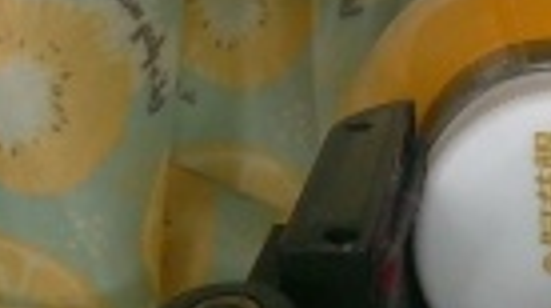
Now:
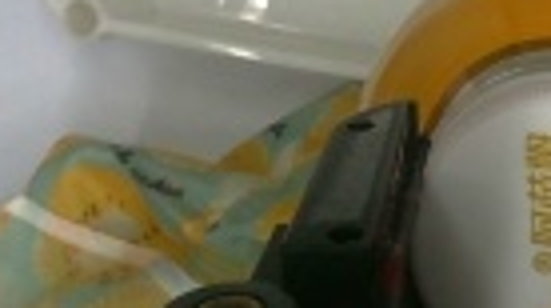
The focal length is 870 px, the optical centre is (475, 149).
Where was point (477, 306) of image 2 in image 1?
moved
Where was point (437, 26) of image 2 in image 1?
moved
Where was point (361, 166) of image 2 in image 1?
on the gripper
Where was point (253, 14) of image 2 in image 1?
out of view
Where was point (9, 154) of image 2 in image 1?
out of view
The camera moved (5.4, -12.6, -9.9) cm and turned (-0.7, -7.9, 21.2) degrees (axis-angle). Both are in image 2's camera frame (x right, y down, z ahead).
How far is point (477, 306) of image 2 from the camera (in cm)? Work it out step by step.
Match in image 1: it moved, so can't triangulate
Depth ≈ 9.3 cm
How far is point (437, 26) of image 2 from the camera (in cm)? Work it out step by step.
Match in image 1: it moved, so can't triangulate
Depth ≈ 12.5 cm
